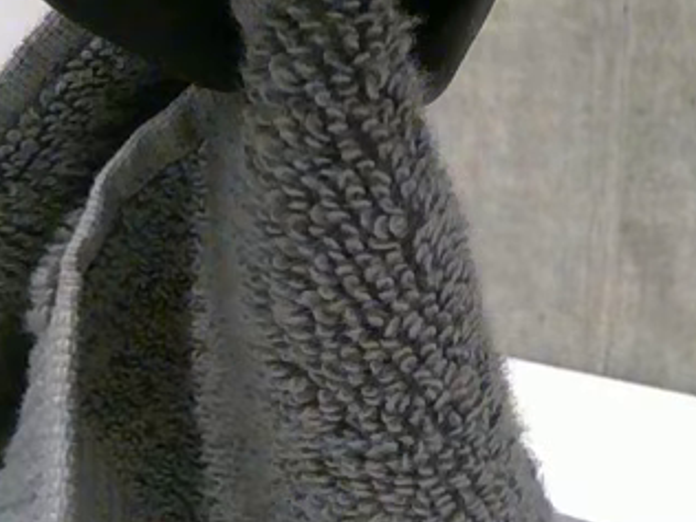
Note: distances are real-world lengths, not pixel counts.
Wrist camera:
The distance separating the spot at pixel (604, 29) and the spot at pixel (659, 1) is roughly 1.8 in.
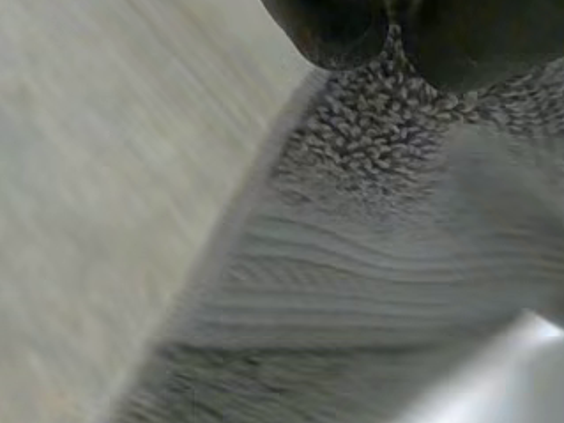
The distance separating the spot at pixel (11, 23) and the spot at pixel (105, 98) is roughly 3.9 in.
